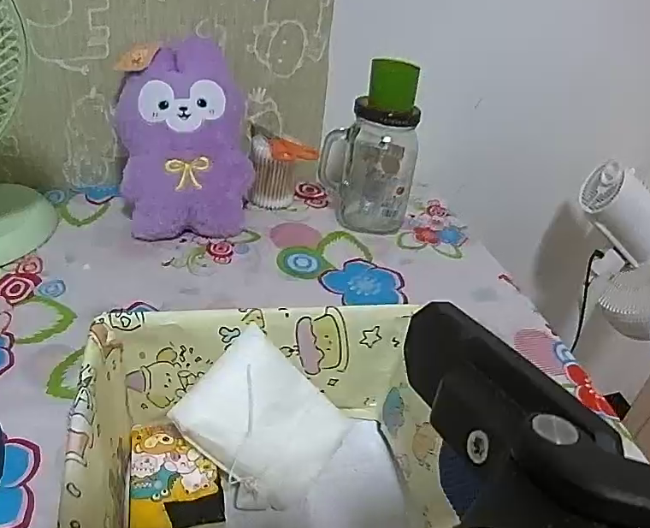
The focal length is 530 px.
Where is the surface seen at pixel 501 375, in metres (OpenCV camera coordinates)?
(0.029, 0.017, 0.080)

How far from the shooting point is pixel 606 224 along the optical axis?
70.0 centimetres

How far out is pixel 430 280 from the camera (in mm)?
526

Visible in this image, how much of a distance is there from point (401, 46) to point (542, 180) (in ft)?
1.135

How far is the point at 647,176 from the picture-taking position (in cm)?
79.8

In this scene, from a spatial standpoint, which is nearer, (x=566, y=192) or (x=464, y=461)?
(x=464, y=461)

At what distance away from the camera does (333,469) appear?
1.024 feet

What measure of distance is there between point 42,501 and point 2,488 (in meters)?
0.028

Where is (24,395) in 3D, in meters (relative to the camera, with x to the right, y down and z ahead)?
(-0.209, 0.095, 0.321)

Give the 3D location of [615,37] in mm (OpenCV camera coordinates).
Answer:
(492, -357, 709)

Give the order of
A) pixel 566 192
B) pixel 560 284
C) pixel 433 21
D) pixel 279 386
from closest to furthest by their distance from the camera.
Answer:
pixel 279 386, pixel 433 21, pixel 566 192, pixel 560 284

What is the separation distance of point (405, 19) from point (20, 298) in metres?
0.546

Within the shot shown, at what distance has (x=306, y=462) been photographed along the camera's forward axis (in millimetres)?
278

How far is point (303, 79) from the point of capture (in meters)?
0.618

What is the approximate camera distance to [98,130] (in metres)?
0.574

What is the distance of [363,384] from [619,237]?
575 mm

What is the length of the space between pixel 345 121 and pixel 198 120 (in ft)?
0.739

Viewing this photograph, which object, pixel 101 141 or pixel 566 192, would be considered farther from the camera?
pixel 566 192

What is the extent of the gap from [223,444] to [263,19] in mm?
486

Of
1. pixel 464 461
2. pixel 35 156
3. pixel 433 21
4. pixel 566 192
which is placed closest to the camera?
pixel 464 461

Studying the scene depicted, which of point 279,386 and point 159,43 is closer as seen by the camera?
point 279,386

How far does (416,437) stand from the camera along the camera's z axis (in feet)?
0.970

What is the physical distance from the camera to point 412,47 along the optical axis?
63.6 centimetres
